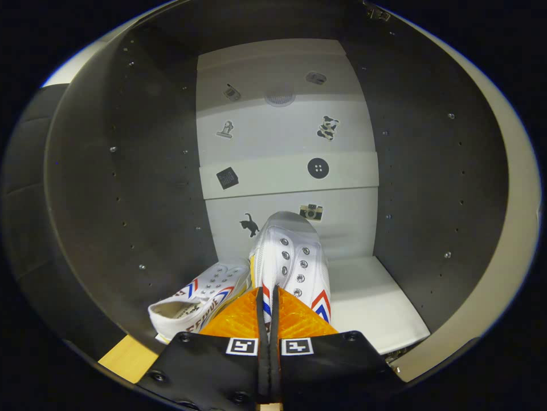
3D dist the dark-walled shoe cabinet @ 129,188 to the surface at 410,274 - 389 mm
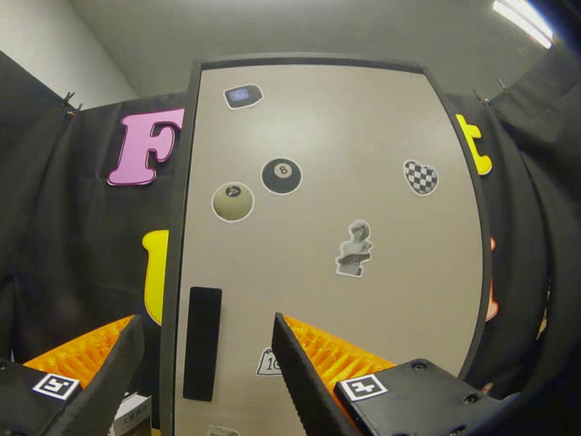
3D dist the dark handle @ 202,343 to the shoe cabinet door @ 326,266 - 150 mm
